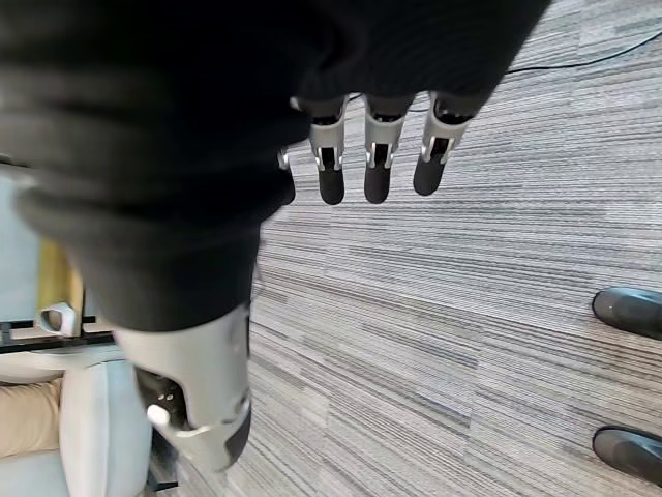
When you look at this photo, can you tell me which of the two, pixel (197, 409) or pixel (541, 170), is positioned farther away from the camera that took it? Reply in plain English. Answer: Comparing how far pixel (197, 409) and pixel (541, 170) are from the camera, the farther is pixel (541, 170).
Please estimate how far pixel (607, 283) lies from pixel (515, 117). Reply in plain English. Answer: From pixel (607, 283) to pixel (515, 117) it is 12.2 in.
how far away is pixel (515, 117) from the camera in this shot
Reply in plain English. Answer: The distance between the lens and pixel (515, 117) is 22.5 in.
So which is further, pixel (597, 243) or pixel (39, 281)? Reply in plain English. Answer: Between pixel (597, 243) and pixel (39, 281), the one lying at greater depth is pixel (39, 281).
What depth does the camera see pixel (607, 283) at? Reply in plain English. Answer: Pixel (607, 283) lies at roughly 19.0 in from the camera.
